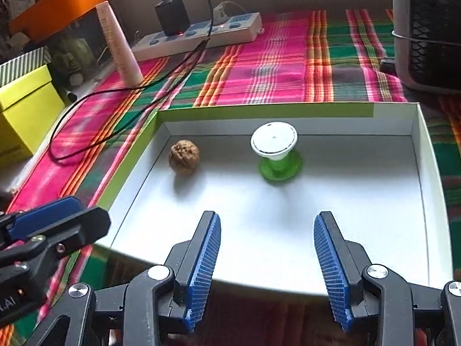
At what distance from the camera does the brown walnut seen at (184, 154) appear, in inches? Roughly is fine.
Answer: 9
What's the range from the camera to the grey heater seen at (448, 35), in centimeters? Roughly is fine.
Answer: 20
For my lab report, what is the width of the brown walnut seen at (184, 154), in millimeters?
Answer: 28
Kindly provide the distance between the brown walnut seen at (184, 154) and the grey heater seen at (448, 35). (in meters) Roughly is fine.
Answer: 0.26
